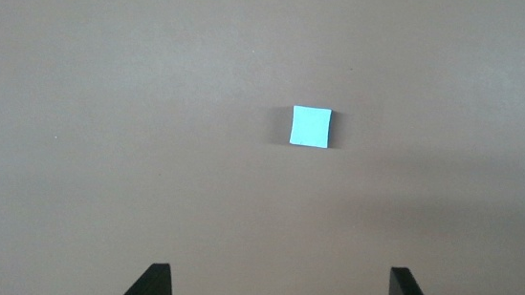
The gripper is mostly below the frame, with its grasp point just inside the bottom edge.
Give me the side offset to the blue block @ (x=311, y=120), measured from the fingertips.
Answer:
20 mm to the right
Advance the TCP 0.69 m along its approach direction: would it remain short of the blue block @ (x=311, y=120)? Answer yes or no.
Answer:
No
